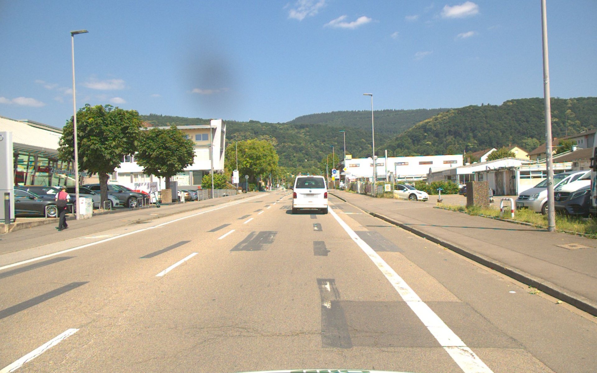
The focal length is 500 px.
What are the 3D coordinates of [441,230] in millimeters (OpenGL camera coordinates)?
(4152, -1341, -15071)

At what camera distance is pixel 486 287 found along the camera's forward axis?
7.54 meters

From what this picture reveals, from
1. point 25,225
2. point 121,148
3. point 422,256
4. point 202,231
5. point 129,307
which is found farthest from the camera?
point 121,148

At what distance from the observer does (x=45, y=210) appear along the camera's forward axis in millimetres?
24838

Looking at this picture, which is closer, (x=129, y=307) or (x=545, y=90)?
(x=129, y=307)

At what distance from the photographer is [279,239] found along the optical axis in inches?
565

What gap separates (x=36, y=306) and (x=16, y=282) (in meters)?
2.63

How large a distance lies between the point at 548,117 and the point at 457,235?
373 centimetres

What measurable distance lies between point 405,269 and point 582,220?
7481 millimetres

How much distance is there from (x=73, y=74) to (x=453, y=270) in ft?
74.4

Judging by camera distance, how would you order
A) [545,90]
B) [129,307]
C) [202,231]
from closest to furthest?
[129,307]
[545,90]
[202,231]

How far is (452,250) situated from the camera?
11.6 meters

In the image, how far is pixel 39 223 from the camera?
22.0 meters

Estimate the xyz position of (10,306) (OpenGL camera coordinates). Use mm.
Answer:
(-3999, -1597, -6860)

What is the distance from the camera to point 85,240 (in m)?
17.5

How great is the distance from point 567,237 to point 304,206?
598 inches

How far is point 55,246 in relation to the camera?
1581 centimetres

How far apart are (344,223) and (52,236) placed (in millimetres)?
11332

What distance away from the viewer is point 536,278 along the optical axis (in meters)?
7.67

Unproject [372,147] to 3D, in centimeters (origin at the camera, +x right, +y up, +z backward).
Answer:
(640, 316, -4644)

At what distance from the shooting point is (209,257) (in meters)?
10.8

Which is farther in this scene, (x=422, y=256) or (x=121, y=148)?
(x=121, y=148)

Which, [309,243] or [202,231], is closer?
[309,243]
